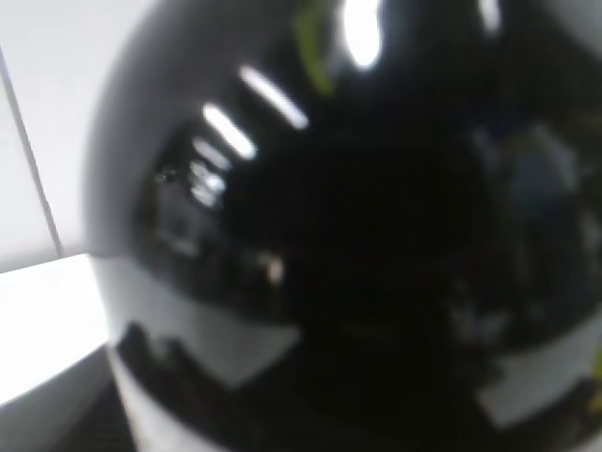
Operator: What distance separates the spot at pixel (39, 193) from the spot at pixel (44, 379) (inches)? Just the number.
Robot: 4
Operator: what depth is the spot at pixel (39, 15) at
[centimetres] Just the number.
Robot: 21
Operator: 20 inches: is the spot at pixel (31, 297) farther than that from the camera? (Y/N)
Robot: N
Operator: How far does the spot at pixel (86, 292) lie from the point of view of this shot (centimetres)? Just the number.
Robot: 22
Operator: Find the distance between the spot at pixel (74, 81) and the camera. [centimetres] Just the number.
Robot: 23
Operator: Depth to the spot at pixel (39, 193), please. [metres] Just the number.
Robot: 0.24
